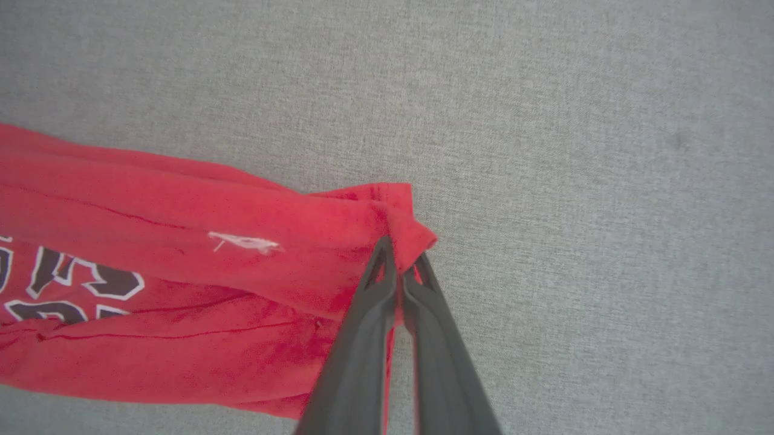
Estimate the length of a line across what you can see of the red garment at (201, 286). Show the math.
Actual size ≈ 12.6 cm
Opposite edges: (184, 402), (220, 165)
Size in the image = √((220 - 184)² + (402 - 165)²) = 240 px
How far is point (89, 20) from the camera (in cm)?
17.5
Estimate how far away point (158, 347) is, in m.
0.153
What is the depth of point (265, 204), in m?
0.128
